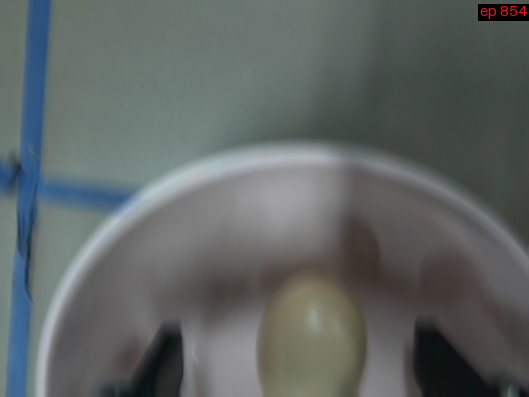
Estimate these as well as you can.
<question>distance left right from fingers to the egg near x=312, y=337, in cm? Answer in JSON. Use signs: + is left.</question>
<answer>{"left_cm": -0.4}</answer>
